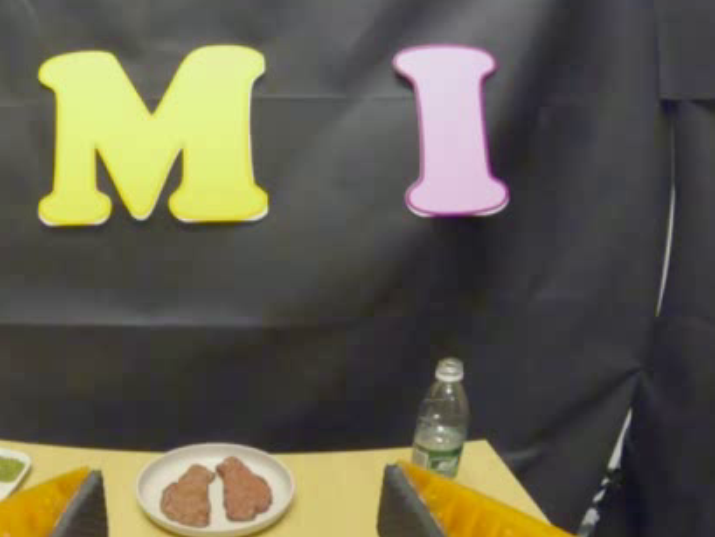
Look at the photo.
* **the surface at 102,125/the surface at 645,254 closer to camera:** the surface at 102,125
* **measured distance the surface at 81,86 to the surface at 596,431:** 1175 mm
* **straight-line distance the surface at 645,254 to the surface at 376,121:** 576 mm
* **the surface at 81,86 or the surface at 532,170 farther away:** the surface at 532,170
* **lens-to-surface at 376,121 distance:** 864 mm
* **line length the surface at 532,170 to the surface at 658,348:** 460 mm
* **the surface at 596,431 depth from viewpoint:** 1014 mm
